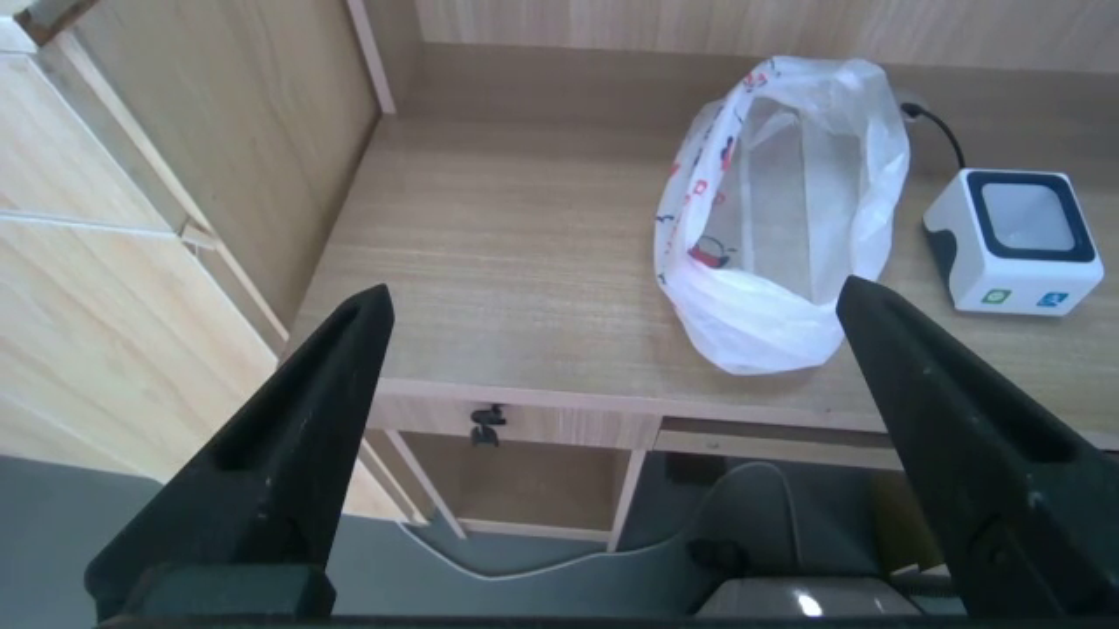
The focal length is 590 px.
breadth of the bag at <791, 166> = 8 in
